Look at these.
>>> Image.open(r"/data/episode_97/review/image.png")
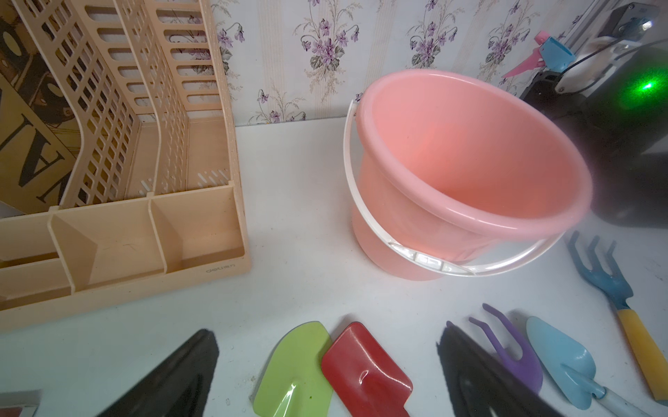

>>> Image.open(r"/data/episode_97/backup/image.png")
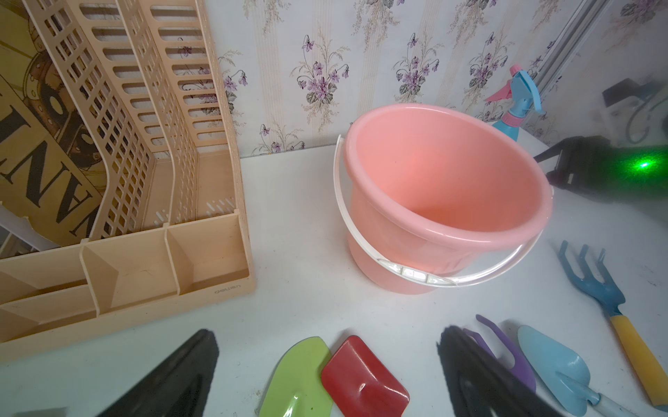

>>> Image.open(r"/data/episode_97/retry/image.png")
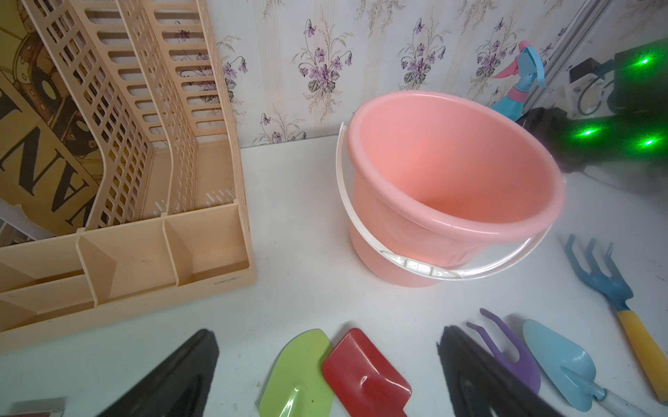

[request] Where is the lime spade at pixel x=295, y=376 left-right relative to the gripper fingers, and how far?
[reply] Left 3.8 cm.
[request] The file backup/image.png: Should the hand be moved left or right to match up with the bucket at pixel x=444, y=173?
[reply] Right.
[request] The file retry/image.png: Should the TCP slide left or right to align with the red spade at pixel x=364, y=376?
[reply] Right.
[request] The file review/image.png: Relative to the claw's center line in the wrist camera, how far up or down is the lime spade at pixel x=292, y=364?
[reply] Down 16.6 cm.
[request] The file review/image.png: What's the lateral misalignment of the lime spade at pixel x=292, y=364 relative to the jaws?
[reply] Left 3.9 cm.
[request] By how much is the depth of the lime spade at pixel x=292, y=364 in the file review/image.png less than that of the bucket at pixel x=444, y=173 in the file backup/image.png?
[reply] 10.5 cm.
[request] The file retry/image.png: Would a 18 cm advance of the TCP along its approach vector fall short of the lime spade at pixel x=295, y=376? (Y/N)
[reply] N.
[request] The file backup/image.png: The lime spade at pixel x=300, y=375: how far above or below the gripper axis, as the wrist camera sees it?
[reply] Down 19.7 cm.
